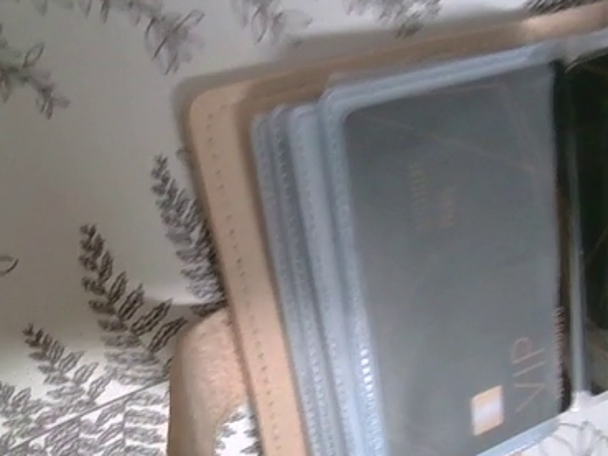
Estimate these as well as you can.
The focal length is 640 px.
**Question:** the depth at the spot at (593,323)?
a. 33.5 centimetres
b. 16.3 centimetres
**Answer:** b

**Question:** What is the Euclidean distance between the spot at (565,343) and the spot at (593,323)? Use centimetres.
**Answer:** 1.1 centimetres.

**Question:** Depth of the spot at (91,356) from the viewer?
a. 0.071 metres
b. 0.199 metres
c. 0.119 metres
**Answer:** c

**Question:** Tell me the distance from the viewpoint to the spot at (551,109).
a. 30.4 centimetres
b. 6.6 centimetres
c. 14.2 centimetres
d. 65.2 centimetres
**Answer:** c

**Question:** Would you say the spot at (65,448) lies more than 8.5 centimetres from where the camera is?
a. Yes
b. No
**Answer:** a

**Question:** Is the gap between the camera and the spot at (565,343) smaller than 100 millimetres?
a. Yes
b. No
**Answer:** b

